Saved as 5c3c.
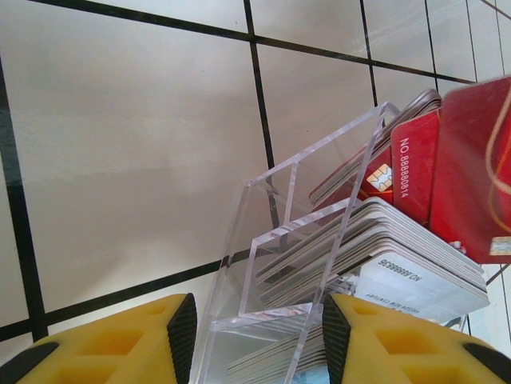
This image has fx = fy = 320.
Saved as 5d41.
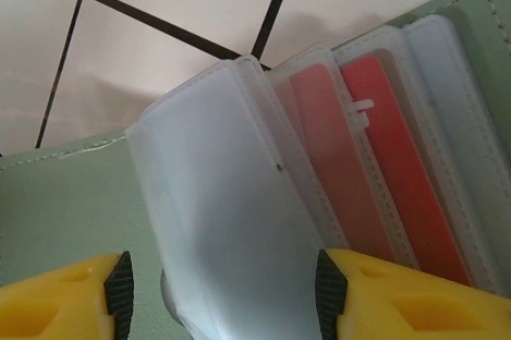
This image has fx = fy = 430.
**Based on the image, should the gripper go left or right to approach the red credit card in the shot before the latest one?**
Right

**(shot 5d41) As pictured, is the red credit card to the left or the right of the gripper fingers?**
Right

